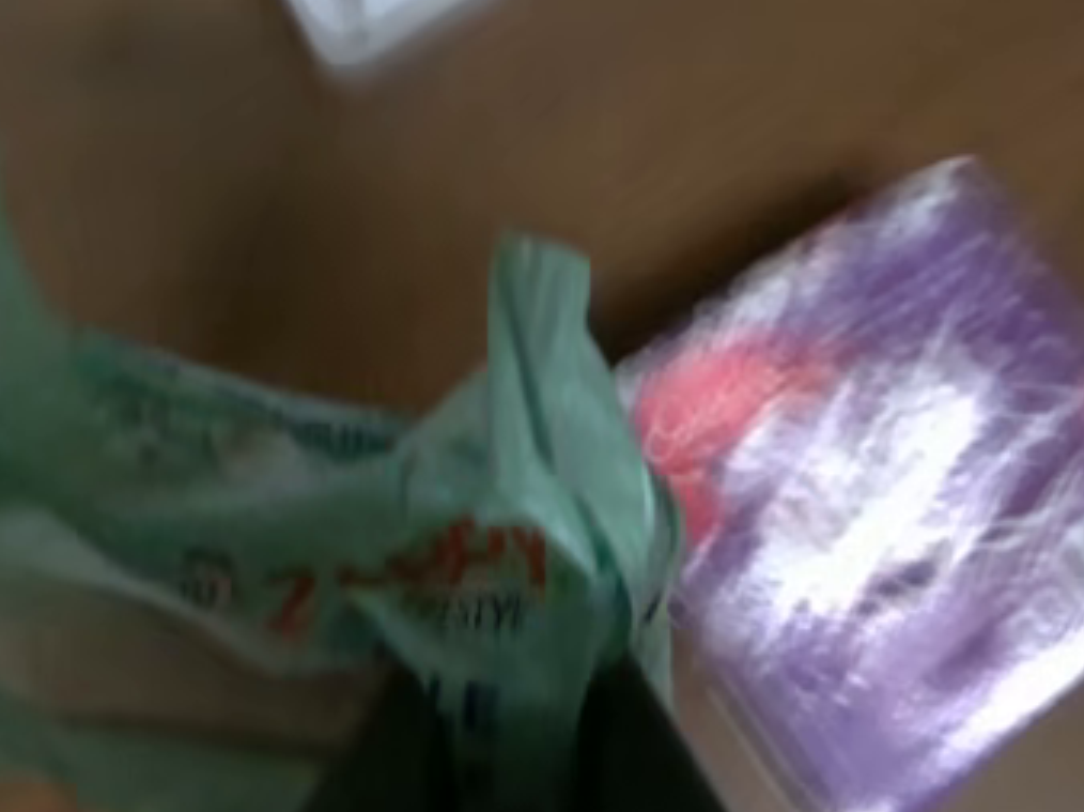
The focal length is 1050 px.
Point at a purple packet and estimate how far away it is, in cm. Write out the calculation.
Position in the image: (960, 508)
Edges: (747, 274), (1067, 688)
Size in pixels = sqrt((1067 - 747)^2 + (688 - 274)^2) = 523 px
Physical size ≈ 12.4 cm
Distance from the camera = focal length * physical size / size in pixels = 1050 * 12.4 / 523 = 24.9 cm
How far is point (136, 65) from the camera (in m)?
0.39
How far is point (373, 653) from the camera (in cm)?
8.9
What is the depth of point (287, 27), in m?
0.39
